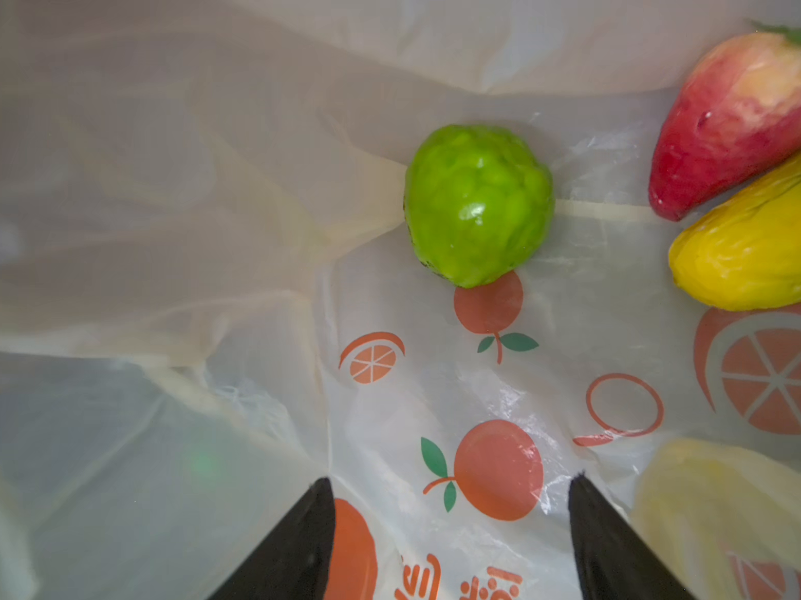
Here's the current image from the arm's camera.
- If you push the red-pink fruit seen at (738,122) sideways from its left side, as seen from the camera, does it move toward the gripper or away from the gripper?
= away from the gripper
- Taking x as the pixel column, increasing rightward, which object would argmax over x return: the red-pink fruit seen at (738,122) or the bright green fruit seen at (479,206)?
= the red-pink fruit
